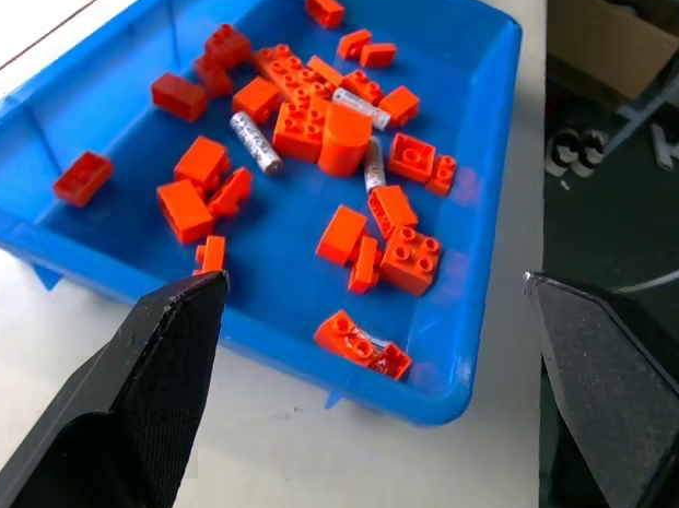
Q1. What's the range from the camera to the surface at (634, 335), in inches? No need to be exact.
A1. Approx. 3 in.

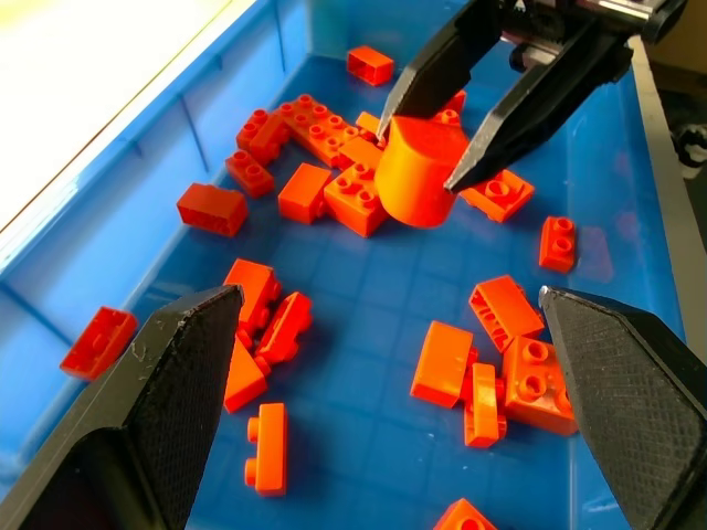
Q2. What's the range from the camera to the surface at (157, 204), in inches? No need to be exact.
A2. Approx. 8 in.

